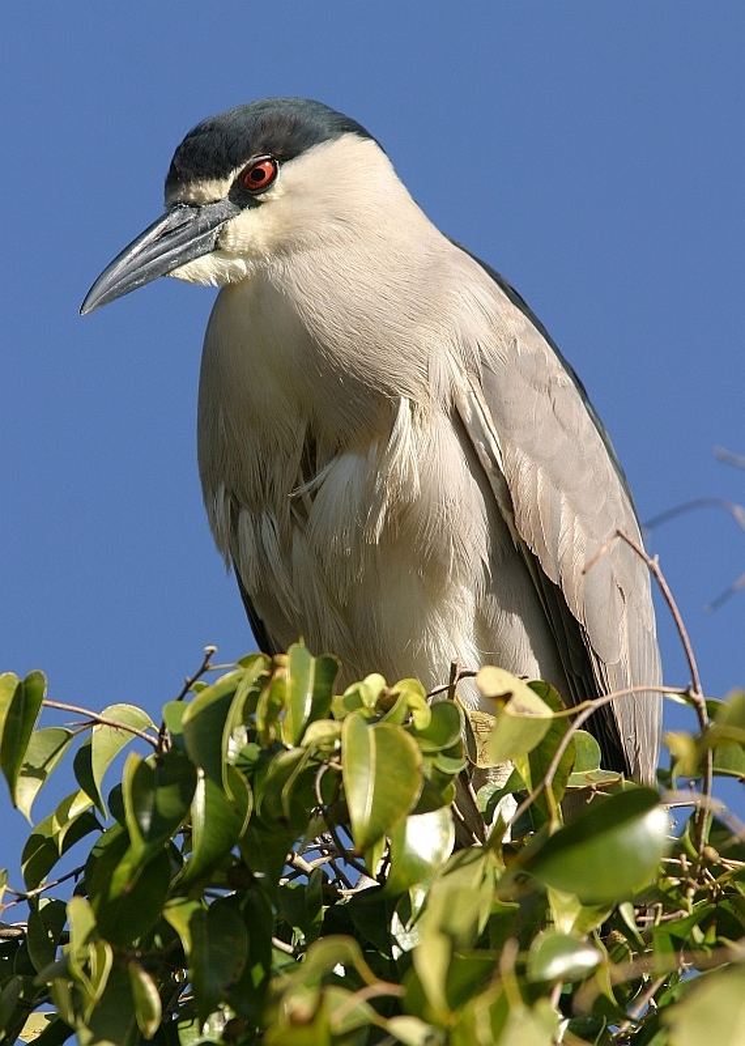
**i need the depth for the thin branch located at (x=690, y=663)
Answer in a sentence.**
That's 76.5 cm.

**How much farther into the scene does the spot at pixel (x=443, y=415) lie than the spot at pixel (x=46, y=871)? Answer in a sentence.**
The gap is 23.9 cm.

**Camera distance of the spot at pixel (x=391, y=335)? Answer in a sentence.**
Its depth is about 104.8 cm.

**Is the spot at pixel (x=451, y=645) in excess of 50 cm from the lens?**
Yes.

